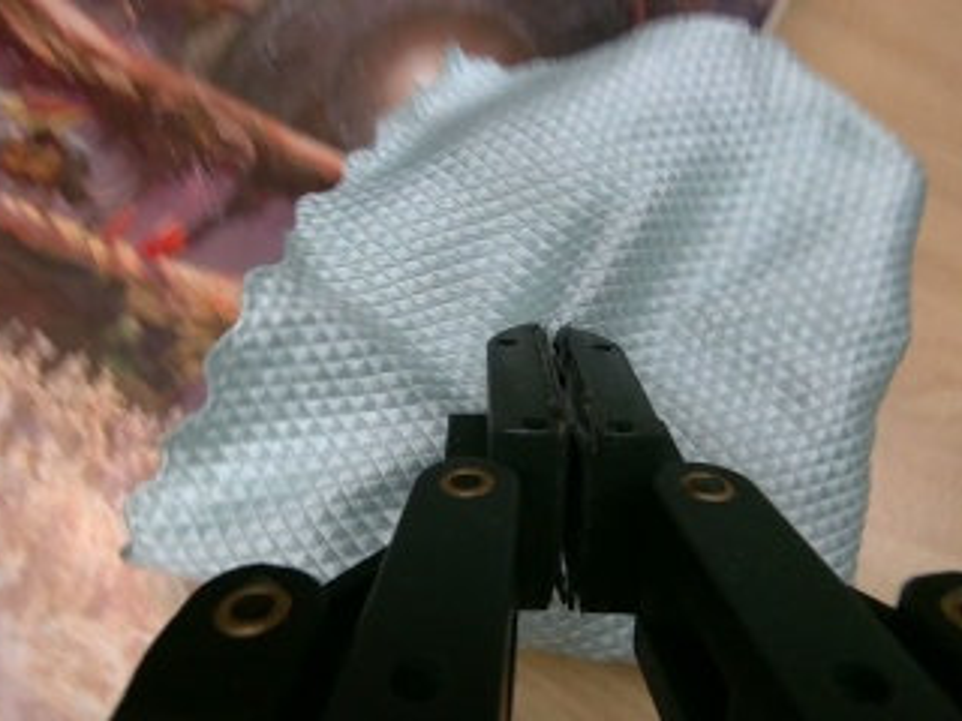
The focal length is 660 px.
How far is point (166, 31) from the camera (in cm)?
15.8
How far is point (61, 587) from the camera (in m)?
0.123
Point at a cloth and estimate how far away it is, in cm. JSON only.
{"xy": [644, 190], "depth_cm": 10.4}
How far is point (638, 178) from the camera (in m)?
0.104
